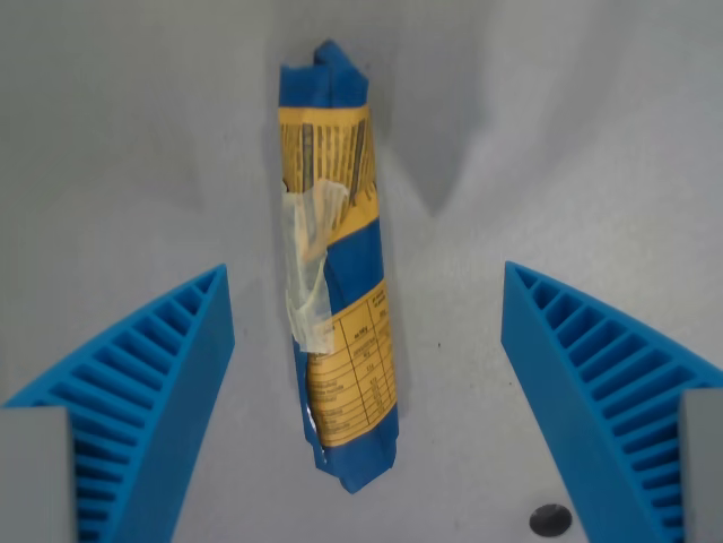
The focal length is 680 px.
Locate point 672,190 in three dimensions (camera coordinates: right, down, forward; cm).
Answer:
(10.8, -3.1, 24.3)

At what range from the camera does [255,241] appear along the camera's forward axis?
0.817ft

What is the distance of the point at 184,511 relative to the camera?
29.6 centimetres

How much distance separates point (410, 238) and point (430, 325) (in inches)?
1.44

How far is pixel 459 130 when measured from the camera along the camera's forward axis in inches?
9.22

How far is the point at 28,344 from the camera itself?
265 millimetres

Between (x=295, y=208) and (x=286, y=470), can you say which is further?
(x=286, y=470)

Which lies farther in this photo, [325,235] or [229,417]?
[229,417]

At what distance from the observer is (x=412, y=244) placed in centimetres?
25.0

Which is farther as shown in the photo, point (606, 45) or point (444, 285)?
point (444, 285)

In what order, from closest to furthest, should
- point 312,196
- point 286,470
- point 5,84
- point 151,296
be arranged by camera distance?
point 312,196, point 5,84, point 151,296, point 286,470

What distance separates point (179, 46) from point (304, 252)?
0.08 metres

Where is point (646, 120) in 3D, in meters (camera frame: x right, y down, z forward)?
(0.095, -0.054, 0.233)

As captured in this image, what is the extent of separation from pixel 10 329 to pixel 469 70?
0.638 feet

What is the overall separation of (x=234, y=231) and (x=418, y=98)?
0.08 metres

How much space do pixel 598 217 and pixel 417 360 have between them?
0.09 m

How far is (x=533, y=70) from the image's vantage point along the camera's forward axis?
0.745 feet

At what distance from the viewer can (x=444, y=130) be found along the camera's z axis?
0.768 ft

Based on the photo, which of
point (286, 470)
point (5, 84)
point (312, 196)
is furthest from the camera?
point (286, 470)

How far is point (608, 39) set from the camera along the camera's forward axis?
22.4 centimetres

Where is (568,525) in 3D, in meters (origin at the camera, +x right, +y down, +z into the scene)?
(0.088, 0.107, 0.299)

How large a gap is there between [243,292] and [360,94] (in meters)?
0.09

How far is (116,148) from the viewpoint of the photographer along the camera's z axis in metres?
0.24
